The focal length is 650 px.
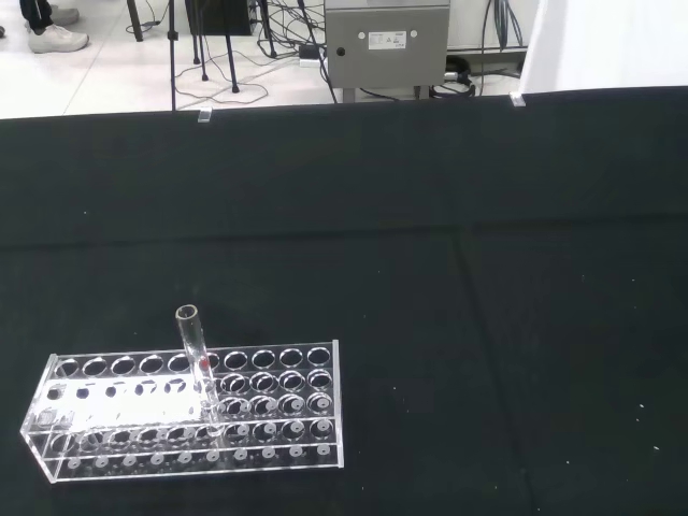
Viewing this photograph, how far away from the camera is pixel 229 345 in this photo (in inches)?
26.24

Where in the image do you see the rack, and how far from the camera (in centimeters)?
(194, 413), 55.0 centimeters

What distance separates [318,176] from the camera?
896 mm

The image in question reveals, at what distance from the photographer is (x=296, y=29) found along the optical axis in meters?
2.837

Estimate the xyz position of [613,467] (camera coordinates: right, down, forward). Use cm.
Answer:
(22.2, 17.4, 55.4)

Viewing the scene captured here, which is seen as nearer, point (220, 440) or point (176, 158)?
point (220, 440)

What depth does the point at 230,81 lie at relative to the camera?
8.586 feet

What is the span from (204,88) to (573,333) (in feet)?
7.193

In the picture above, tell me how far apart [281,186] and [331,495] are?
17.86 inches

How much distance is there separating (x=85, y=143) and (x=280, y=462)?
2.065 ft

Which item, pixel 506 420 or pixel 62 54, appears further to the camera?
pixel 62 54

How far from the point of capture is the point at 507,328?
676 millimetres

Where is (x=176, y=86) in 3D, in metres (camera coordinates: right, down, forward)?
(-0.670, -0.680, 2.599)

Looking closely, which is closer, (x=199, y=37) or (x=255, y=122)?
(x=255, y=122)

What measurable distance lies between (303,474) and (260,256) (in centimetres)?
29.2

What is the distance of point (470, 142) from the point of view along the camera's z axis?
0.954m

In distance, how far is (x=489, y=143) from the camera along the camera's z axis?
3.119ft

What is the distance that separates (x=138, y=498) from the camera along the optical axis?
54.2 cm
